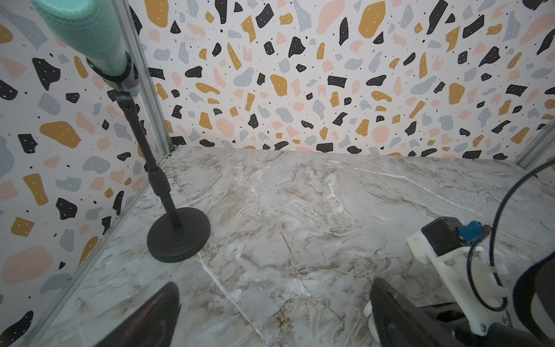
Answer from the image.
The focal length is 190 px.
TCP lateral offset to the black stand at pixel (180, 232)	left 176 millimetres
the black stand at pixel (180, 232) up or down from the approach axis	down
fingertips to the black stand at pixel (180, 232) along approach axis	234 millimetres
